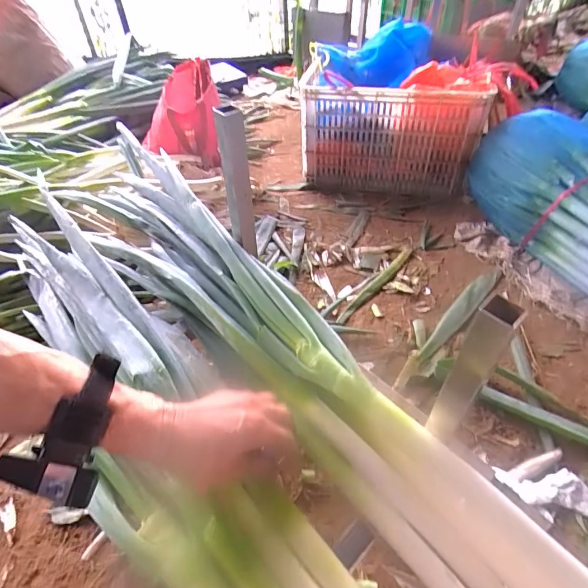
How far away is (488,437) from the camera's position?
651 mm

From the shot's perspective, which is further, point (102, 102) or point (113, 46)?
point (113, 46)

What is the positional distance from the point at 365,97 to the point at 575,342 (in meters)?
0.800

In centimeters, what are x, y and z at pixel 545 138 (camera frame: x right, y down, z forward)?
(63.3, -39.1, 96.7)

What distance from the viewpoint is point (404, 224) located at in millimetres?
1117

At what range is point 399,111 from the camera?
1.083m

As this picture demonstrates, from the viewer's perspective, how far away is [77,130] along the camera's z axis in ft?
4.052

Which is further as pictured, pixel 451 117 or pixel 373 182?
pixel 373 182

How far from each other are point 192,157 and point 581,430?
111.3 cm

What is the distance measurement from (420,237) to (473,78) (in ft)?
1.627

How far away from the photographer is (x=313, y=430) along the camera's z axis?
16.68 inches

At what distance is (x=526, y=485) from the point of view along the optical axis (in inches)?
23.20

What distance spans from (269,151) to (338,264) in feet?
2.400

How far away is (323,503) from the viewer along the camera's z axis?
60.7 cm

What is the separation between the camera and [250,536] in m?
0.356

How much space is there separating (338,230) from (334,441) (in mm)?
778

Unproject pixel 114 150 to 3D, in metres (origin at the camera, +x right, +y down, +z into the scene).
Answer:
(-0.514, -0.410, 1.104)

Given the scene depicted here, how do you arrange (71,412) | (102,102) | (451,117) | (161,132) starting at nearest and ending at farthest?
1. (71,412)
2. (451,117)
3. (161,132)
4. (102,102)

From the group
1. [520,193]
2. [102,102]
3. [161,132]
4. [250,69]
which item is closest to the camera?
[520,193]

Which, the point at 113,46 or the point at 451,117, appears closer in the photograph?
the point at 451,117

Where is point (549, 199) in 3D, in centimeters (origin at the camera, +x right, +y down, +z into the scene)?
(60.1, -22.2, 90.6)

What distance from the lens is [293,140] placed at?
151.8 cm

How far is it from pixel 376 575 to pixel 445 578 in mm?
215
